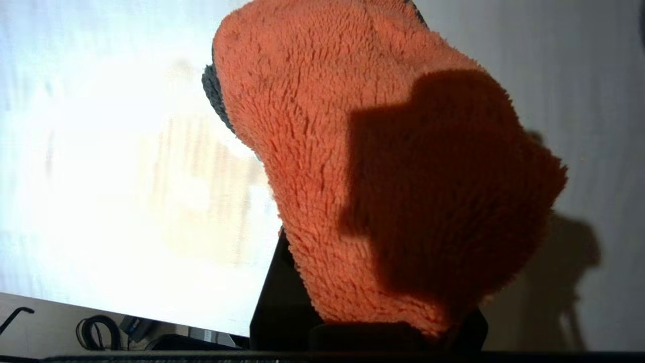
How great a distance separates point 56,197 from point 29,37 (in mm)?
166

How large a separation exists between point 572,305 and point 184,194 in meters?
0.340

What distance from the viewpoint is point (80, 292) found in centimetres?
34.4

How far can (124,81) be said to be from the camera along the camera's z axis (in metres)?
0.310

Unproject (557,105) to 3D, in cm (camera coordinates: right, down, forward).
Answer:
(17.2, -5.8, 23.7)

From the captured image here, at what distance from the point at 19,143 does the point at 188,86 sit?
20.9 cm

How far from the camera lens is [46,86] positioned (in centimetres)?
32.9

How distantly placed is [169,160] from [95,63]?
0.123 meters

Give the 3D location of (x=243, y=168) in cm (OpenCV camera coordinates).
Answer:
(-7.2, -1.3, 29.3)

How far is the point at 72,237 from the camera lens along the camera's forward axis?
1.112 ft

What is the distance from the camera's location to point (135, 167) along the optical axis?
316 mm

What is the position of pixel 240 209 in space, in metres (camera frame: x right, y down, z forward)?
(-0.076, 0.025, 0.297)

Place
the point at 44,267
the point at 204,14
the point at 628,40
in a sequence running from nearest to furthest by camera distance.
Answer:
1. the point at 628,40
2. the point at 204,14
3. the point at 44,267

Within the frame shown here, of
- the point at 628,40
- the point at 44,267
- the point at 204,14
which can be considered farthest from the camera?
the point at 44,267

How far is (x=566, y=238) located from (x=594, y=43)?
0.143 meters

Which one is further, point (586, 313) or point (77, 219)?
point (77, 219)

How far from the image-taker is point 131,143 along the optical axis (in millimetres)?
314

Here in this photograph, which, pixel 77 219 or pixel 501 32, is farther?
pixel 77 219

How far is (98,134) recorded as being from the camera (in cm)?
32.1

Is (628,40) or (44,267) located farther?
(44,267)

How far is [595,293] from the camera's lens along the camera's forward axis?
243 mm

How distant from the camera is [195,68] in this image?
0.962ft

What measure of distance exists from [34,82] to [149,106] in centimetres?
13.9
